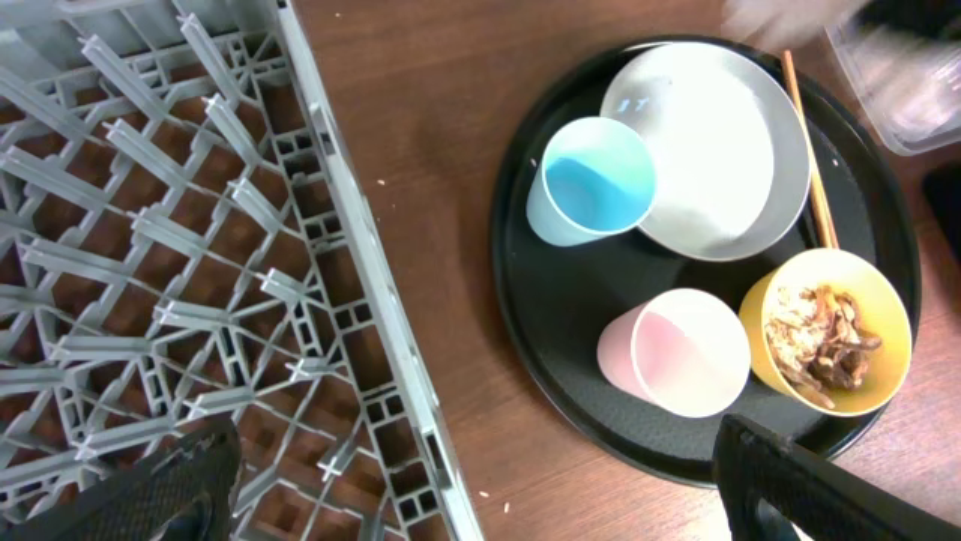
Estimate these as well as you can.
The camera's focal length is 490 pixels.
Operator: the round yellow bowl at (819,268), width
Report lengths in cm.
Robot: 12
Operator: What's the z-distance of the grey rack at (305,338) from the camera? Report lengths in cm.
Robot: 34
